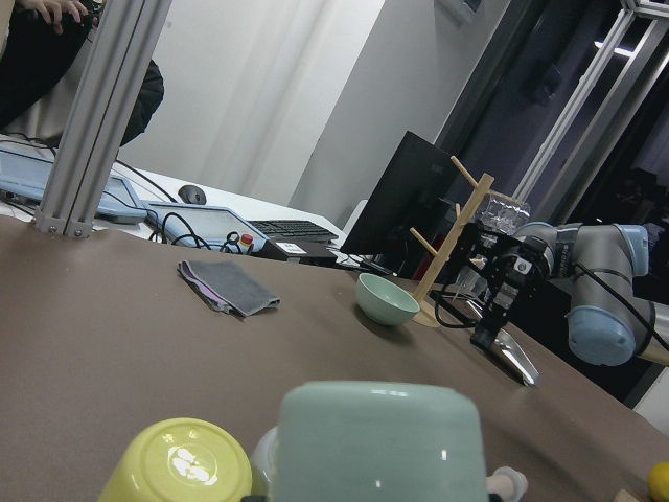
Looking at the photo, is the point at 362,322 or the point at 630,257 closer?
the point at 630,257

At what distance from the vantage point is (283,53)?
2.651 m

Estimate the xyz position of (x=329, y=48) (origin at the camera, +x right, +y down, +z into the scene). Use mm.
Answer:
(-27, -1072, 2541)

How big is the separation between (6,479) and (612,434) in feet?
3.431

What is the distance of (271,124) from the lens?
9.087 ft

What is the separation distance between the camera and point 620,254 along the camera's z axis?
66.7 centimetres

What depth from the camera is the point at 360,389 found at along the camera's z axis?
12.2 cm

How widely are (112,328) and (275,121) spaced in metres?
2.367

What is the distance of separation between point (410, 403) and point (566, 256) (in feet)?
2.197

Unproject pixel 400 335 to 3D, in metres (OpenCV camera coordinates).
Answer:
(0.126, 0.156, 0.932)

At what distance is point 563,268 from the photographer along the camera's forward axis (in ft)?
2.317

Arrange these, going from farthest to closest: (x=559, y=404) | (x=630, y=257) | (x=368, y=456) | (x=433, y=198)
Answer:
(x=433, y=198) → (x=559, y=404) → (x=630, y=257) → (x=368, y=456)

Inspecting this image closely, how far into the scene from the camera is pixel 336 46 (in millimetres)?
2516

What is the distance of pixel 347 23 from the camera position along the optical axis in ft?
8.116

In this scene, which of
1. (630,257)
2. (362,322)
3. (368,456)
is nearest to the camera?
(368,456)

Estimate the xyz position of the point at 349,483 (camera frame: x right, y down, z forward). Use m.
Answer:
(0.003, 0.052, 0.110)

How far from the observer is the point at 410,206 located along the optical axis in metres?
1.286

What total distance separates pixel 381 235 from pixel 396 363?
1.612 ft

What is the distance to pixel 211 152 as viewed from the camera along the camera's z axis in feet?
9.543

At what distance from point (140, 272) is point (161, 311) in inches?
3.61

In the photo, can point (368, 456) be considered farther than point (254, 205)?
No

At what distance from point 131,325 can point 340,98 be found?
2135 mm

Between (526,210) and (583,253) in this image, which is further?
(526,210)
